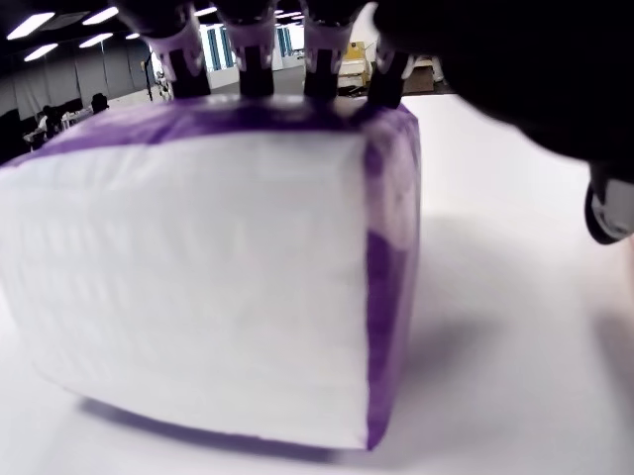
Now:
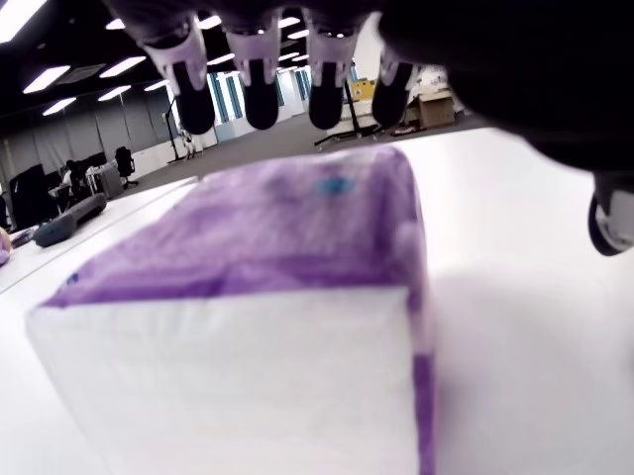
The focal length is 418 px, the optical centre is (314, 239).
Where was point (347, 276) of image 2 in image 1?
moved
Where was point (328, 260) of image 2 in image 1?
moved
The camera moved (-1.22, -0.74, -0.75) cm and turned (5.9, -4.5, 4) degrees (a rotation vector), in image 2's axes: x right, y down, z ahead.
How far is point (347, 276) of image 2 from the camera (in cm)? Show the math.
Match in image 1: it moved, so can't triangulate
Depth ≈ 6.0 cm
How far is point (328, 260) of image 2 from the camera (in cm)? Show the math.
Match in image 1: it moved, so can't triangulate
Depth ≈ 6.3 cm
